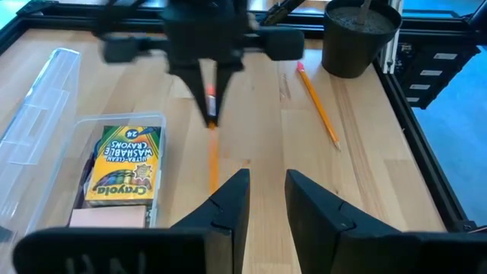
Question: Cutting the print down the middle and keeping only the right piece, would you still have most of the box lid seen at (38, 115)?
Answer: no

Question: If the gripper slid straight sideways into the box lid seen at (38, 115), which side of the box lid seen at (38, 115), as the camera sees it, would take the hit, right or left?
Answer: right

